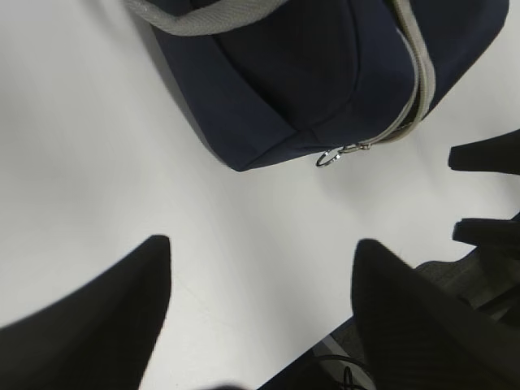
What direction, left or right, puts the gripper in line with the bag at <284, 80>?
Right.
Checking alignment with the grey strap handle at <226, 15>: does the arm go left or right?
Left.
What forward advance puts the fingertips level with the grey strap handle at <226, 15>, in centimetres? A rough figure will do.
13 centimetres.
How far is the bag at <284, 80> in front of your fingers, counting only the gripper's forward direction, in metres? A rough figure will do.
0.13 metres.
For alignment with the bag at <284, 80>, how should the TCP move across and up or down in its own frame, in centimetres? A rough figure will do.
1 centimetre to the right, 5 centimetres up.
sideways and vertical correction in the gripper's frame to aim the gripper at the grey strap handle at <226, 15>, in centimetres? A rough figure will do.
2 centimetres to the left, 8 centimetres up.
